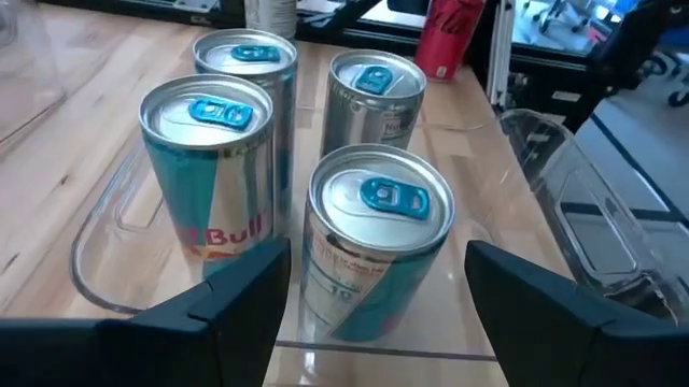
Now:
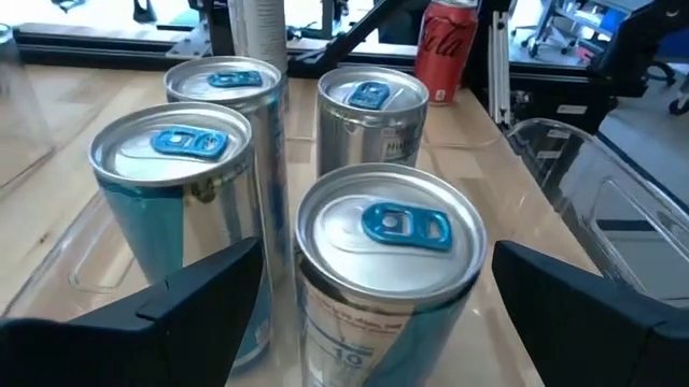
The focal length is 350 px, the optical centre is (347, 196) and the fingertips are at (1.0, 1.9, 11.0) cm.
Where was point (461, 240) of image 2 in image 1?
[436, 211]
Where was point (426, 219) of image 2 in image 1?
[411, 193]
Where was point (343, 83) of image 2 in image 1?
[352, 64]
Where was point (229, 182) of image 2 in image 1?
[253, 149]
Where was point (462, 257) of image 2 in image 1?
[435, 224]
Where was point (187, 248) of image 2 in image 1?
[214, 203]
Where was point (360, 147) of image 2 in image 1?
[361, 125]
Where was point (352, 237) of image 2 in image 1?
[352, 203]
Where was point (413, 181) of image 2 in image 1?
[404, 161]
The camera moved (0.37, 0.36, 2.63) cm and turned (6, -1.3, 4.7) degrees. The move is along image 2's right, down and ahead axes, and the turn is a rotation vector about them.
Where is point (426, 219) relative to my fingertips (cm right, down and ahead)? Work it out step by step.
In image 1: (411, 193)
Lens distortion: small
With the camera's turn undone = (411, 193) rotated by (-6, 1.3, -4.7) degrees = (421, 224)
Parallax in x = 421 - 426 = -5 px, too small to triangulate
Estimated depth ≈ 9.9 cm
Right of the camera = (x - centre x) · depth / focal length = (426 - 347) · 9.9 / 350 = 2.2 cm
Down from the camera = (y - centre y) · depth / focal length = (219 - 196) · 9.9 / 350 = 0.7 cm
Offset = (right, down, depth) - fingertips = (2.2, 0.7, 9.9) - (1.0, 1.9, 11.0) = (1.2, -1.2, -1.1) cm
Would closing now pinch that exact spot? maybe
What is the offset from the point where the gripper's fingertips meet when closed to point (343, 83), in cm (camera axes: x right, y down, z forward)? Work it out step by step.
In image 1: (352, 64)
Lens distortion: small
With the camera's turn undone = (352, 64) rotated by (-6, 1.3, -4.7) degrees = (351, 104)
Parallax in y = 104 - 83 = 21 px
Pixels from centre = 104 - 196 = -92 px
Depth = (focal length · move down - pixels from centre · move ahead) / parallax = (350 · 0.36 - (-92) · 2.63) / 21 = (126 - (-241.96)) / 21 = 367.96 / 21 = 17.5 cm
Right of the camera = (x - centre x) · depth / focal length = (343 - 347) · 17.5 / 350 = -0.2 cm
Down from the camera = (y - centre y) · depth / focal length = (83 - 196) · 17.5 / 350 = -5.7 cm
Offset = (right, down, depth) - fingertips = (-0.2, -5.7, 17.5) - (1.0, 1.9, 11.0) = (-1.2, -7.6, 6.5) cm
Would closing now pinch that exact spot? no
